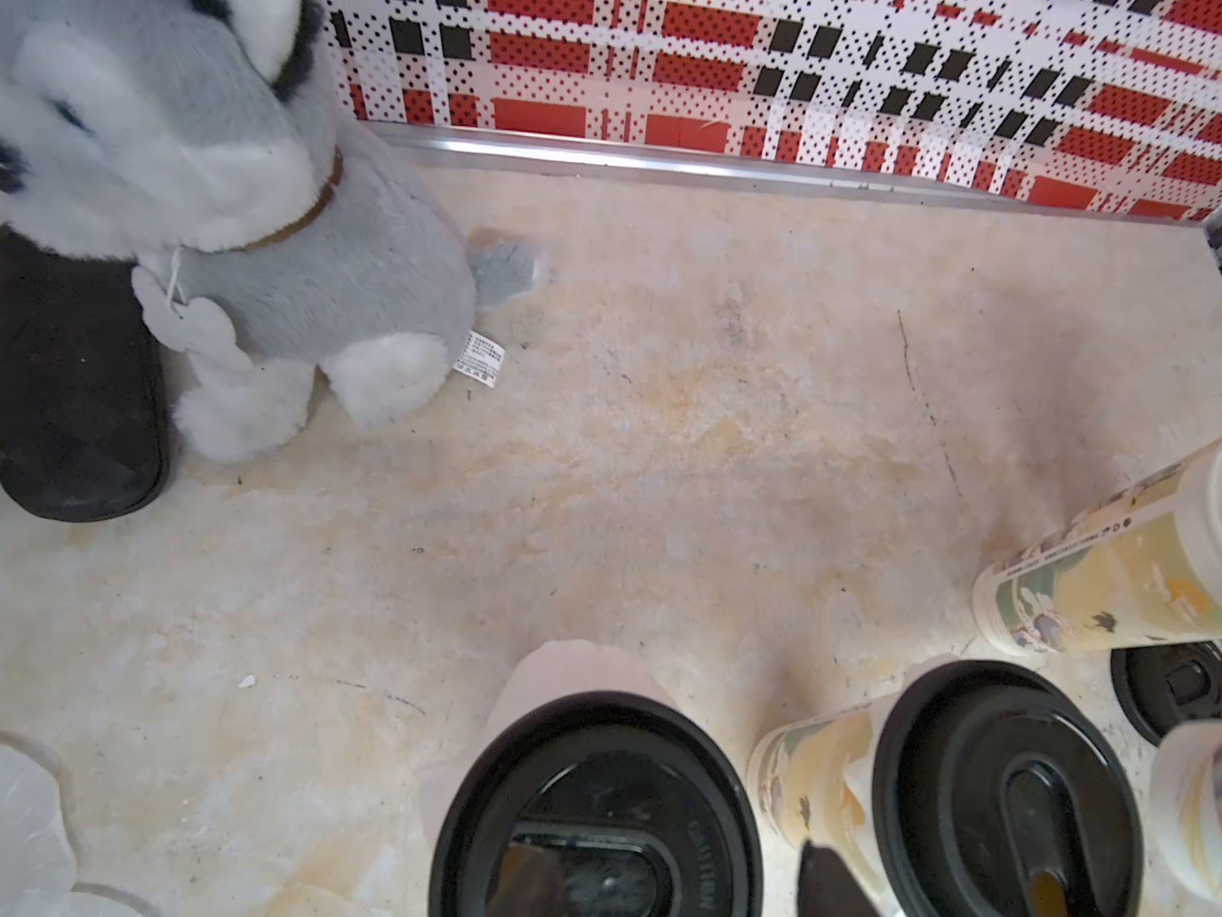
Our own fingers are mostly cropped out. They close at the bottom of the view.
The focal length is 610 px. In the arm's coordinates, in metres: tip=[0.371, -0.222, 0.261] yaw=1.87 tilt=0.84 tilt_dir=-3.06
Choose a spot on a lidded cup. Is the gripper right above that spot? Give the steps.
Lidded cup: pixel (644, 753)
Going straight down, the gripper lands at: (617, 840)
Gap right in the image ≈ 0.007 m
Gap up in the image ≈ 0.019 m
Image right, in the arm's axes = (cos(yaw), sin(yaw)) = (cos(1.87), sin(1.87)) = (-0.295, 0.956)
Image up, in the arm's axes = (-sin(yaw), cos(yaw)) = (-0.956, -0.295)
Move = gap right * image right + gap up * image up = 0.007 * (-0.295, 0.956) + 0.019 * (-0.956, -0.295) = (-0.020, 0.001) m
Target = tip + move = (0.371, -0.222) + (-0.020, 0.001) = (0.351, -0.221) m
Distance to move = sqrt((-0.020)^2 + 0.001^2) = 0.02002 m
Lined up (within 0.02 m)? 0.02002 >= 0.02, so no
